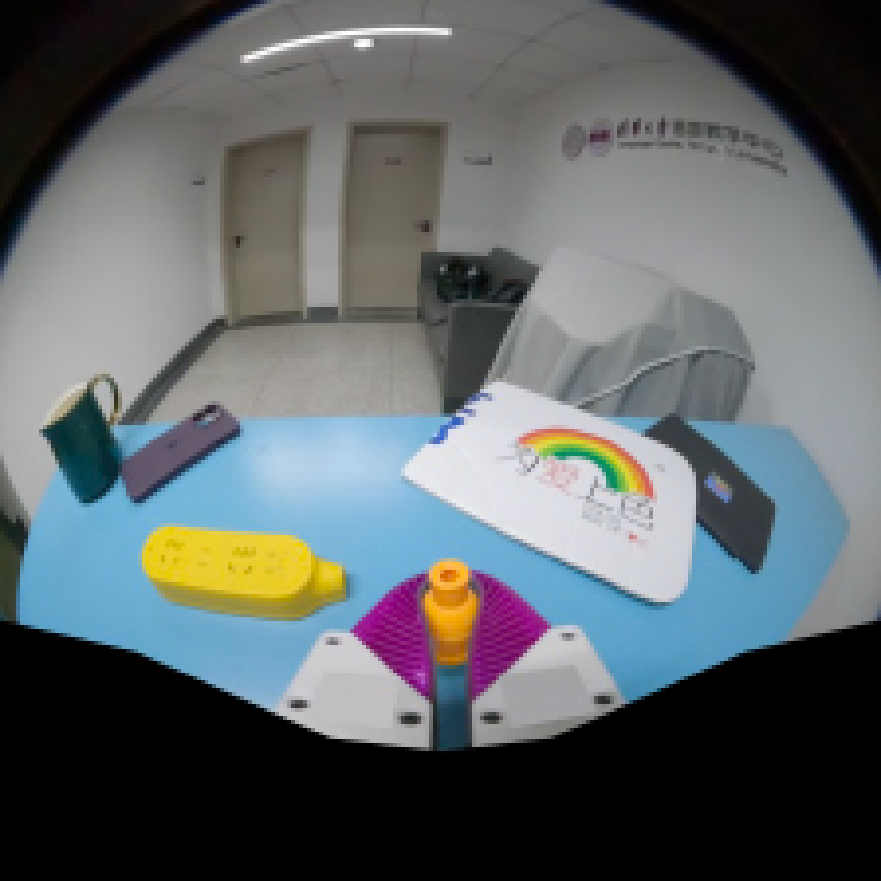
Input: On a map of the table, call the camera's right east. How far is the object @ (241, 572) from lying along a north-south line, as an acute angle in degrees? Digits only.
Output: 78
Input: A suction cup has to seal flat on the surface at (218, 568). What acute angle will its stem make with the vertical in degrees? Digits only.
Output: 1
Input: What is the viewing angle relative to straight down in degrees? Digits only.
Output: 52
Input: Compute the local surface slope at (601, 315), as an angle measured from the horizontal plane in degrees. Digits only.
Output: 39
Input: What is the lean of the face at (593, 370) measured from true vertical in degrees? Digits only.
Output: 1
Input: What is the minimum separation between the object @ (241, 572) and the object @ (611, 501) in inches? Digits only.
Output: 4.4
